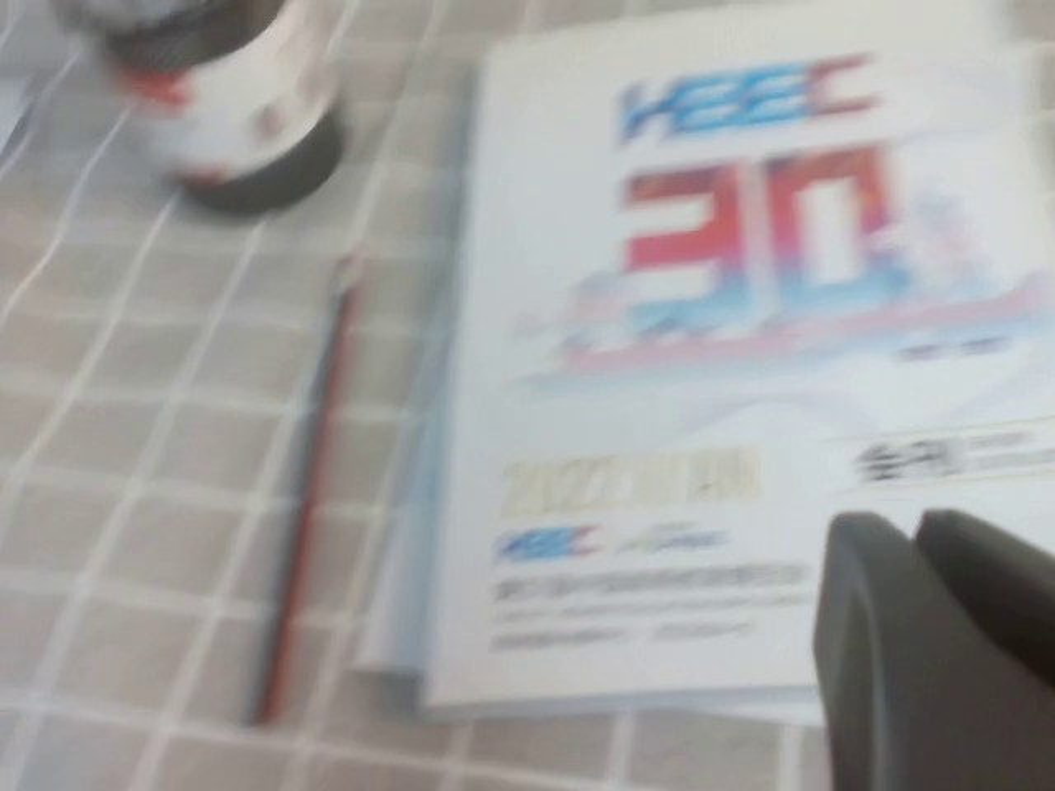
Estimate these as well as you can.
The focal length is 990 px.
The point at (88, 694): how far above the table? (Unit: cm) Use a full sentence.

The point at (88, 694) is 0.0 centimeters above the table.

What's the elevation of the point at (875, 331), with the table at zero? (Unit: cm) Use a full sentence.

The point at (875, 331) is 1.7 centimeters above the table.

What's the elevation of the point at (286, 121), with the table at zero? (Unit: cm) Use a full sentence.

Relative to the table, the height of the point at (286, 121) is 3.8 centimeters.

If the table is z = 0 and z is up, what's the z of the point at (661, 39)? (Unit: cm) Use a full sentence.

Measured up from the table, the point at (661, 39) is at 1.8 centimeters.

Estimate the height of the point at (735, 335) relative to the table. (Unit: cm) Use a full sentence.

Measured up from the table, the point at (735, 335) is at 1.6 centimeters.

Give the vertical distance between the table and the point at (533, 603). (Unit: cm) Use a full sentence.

The point at (533, 603) is 1.7 centimeters above the table.

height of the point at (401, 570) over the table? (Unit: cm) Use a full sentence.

Measured up from the table, the point at (401, 570) is at 0.0 centimeters.

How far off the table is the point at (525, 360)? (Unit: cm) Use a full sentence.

Measured up from the table, the point at (525, 360) is at 1.6 centimeters.

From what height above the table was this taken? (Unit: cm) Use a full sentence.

The lens's height over the table is 30.5 centimeters.

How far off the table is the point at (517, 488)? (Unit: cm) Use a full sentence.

Relative to the table, the height of the point at (517, 488) is 1.6 centimeters.

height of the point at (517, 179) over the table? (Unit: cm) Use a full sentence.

Measured up from the table, the point at (517, 179) is at 1.6 centimeters.

